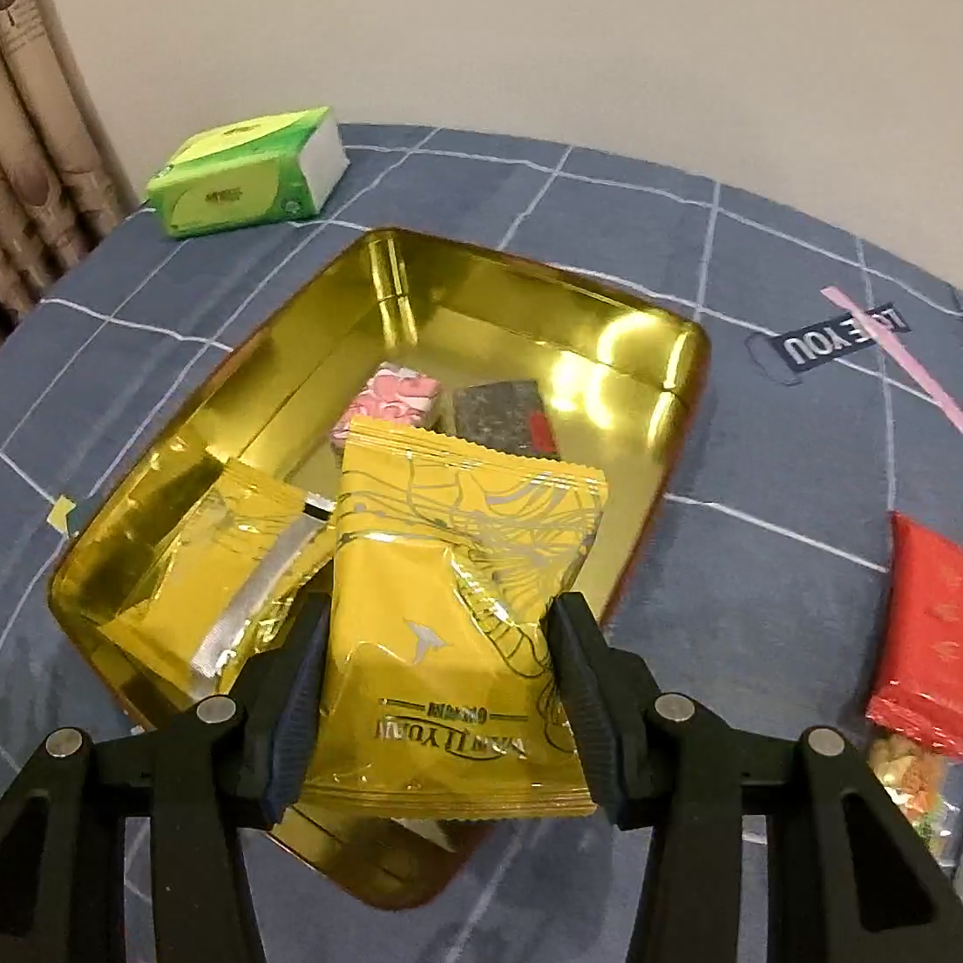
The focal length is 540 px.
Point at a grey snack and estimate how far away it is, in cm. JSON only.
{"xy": [500, 409], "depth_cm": 21.1}
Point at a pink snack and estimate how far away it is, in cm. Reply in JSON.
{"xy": [400, 396], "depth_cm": 22.1}
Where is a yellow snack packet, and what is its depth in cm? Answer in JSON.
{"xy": [457, 625], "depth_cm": 11.1}
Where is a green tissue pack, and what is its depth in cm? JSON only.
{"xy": [239, 178], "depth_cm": 31.9}
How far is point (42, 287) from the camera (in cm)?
64.0
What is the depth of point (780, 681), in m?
0.166
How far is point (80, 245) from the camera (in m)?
0.669
